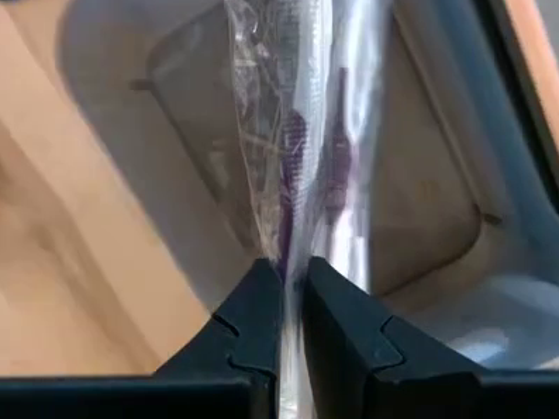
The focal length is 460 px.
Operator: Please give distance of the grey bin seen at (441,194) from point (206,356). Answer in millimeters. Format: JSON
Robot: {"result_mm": 207}
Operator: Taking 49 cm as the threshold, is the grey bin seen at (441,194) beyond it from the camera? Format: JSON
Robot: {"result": false}
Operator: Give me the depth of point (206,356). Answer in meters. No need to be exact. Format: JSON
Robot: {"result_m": 0.06}
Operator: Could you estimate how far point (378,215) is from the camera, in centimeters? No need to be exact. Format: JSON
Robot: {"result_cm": 25}
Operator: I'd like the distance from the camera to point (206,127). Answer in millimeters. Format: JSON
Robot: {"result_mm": 229}
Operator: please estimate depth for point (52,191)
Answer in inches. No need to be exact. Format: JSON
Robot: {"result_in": 9}
